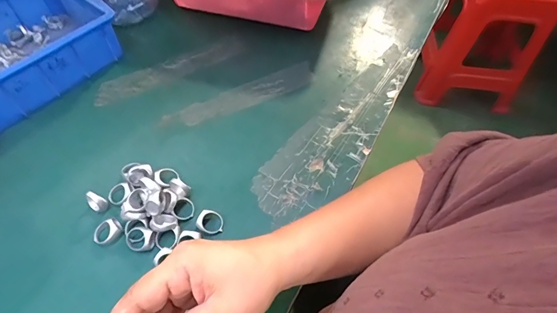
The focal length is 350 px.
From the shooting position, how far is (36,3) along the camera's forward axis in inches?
20.67

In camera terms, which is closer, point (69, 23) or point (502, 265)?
point (502, 265)

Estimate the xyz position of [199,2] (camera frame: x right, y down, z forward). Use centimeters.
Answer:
(-12.6, -24.5, 55.2)

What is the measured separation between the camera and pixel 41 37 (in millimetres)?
524

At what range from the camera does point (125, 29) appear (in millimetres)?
551

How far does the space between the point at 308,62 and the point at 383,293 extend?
1.229 feet

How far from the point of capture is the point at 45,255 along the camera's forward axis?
0.358 meters

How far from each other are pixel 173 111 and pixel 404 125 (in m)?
1.069

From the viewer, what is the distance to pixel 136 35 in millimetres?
546

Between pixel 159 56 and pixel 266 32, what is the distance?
16.9 cm

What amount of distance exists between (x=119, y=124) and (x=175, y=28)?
201mm

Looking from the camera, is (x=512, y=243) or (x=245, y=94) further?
(x=245, y=94)

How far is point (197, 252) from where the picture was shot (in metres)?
0.229

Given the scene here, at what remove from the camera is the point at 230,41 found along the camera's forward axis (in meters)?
0.548

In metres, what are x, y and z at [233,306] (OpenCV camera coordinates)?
(-0.029, 0.096, 0.222)

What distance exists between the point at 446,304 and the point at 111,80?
19.22 inches

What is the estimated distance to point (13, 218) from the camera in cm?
38.1

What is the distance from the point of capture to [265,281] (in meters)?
0.237

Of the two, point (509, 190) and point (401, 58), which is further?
point (401, 58)

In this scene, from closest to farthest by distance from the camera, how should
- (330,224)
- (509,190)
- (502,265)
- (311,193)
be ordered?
(502,265) → (509,190) → (330,224) → (311,193)

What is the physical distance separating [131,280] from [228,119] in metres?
0.221

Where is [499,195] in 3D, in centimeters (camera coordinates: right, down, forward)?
(14.2, 2.5, 22.3)

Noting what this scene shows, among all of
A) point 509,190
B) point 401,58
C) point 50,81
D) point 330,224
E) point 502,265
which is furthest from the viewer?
point 401,58
